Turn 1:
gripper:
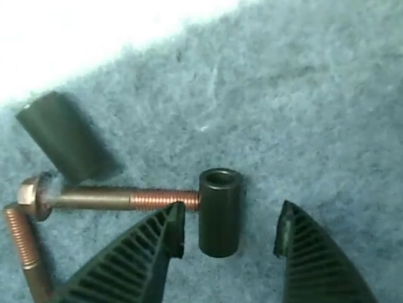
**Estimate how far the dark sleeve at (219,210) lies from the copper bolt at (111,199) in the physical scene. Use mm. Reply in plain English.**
It comes to 47 mm.

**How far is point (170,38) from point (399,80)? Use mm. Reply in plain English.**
approx 86 mm

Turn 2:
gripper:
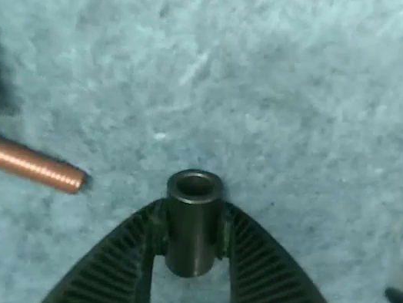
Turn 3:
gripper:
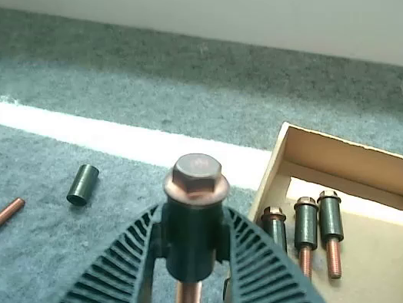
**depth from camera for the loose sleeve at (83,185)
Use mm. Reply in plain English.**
I'd say 308 mm.

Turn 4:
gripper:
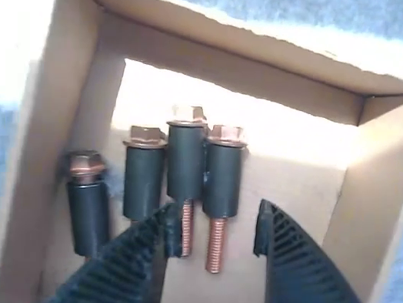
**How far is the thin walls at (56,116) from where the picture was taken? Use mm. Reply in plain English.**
Estimated at 145 mm.

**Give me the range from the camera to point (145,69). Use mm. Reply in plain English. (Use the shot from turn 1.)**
Maybe 133 mm.

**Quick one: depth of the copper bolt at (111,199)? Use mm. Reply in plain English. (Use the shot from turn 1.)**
It's roughly 148 mm from the lens.

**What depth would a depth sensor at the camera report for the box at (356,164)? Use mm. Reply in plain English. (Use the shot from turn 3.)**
Close to 311 mm.

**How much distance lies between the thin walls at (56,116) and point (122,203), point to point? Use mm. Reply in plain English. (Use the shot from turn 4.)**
Around 51 mm, point to point.

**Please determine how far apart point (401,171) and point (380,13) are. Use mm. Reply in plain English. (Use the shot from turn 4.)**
Estimated: 87 mm.

